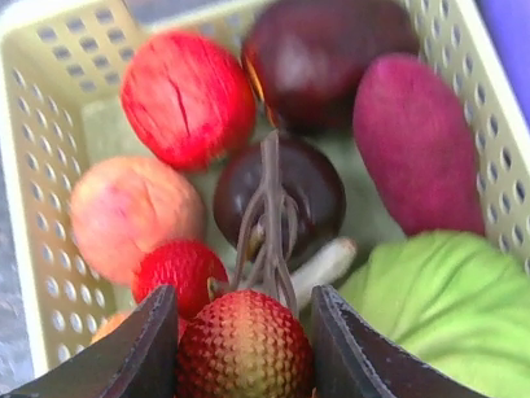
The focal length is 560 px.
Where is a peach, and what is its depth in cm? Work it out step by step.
Location: (135, 204)
Edges: (78, 246), (184, 179)
Apparent span = sqrt((184 - 78)**2 + (246 - 179)**2) = 125 px
Real span ~ 5.8 cm
Distance = focal length * real span / apparent span = 560 * 5.8 / 125 = 26.0 cm
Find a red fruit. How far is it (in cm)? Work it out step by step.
Location: (188, 97)
Edges: (134, 129), (240, 66)
Apparent span = sqrt((240 - 134)**2 + (129 - 66)**2) = 123 px
Real span ~ 6.0 cm
Distance = focal length * real span / apparent span = 560 * 6.0 / 123 = 27.3 cm
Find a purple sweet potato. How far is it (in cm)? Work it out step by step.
Location: (414, 136)
Edges: (360, 154), (472, 140)
Apparent span = sqrt((472 - 360)**2 + (154 - 140)**2) = 113 px
Real span ~ 4.6 cm
Distance = focal length * real span / apparent span = 560 * 4.6 / 113 = 22.8 cm
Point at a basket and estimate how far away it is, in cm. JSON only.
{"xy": [66, 35], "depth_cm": 27.4}
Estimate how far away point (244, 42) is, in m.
0.27
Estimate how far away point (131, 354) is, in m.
0.10
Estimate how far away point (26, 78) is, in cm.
27.2
